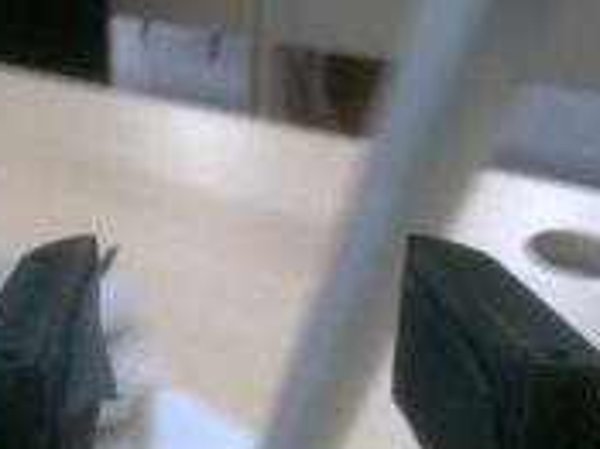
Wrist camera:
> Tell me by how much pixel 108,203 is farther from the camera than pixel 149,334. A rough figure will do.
11 cm.
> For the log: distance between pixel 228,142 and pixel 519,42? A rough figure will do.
44 cm.
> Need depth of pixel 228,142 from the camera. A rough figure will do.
54 cm.
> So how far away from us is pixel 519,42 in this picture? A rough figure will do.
11 cm.
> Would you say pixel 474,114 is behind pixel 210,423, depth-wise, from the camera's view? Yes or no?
No.
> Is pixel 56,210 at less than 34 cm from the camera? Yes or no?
No.
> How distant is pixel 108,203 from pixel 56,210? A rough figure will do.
3 cm.
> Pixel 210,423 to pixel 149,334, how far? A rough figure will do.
8 cm.
